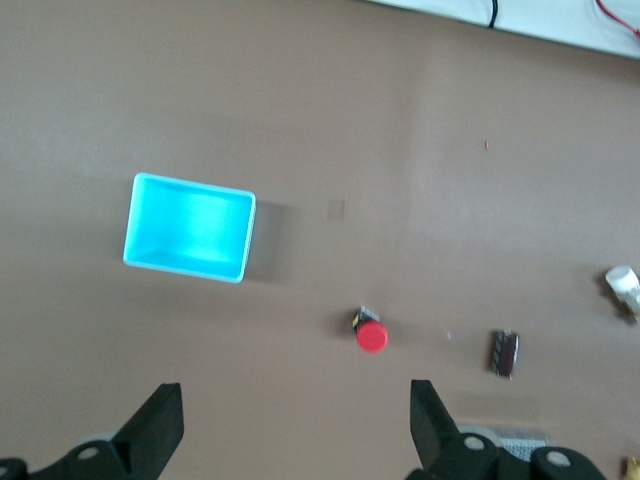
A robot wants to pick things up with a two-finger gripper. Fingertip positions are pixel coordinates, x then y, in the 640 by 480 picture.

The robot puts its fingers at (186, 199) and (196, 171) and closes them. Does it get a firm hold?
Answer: Yes

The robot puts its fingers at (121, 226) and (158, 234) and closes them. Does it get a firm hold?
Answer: Yes

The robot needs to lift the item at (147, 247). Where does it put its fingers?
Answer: [[177, 276], [178, 252]]

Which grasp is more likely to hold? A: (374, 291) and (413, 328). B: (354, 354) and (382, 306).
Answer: B

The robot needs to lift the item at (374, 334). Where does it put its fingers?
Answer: [[349, 341], [388, 319]]

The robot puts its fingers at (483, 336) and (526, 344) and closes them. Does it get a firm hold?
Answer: Yes

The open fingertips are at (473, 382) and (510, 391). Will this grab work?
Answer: No

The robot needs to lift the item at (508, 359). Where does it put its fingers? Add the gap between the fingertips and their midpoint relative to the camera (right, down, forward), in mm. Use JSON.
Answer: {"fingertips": [[484, 346], [520, 355]], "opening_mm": 57, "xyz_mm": [259, 154, 558]}

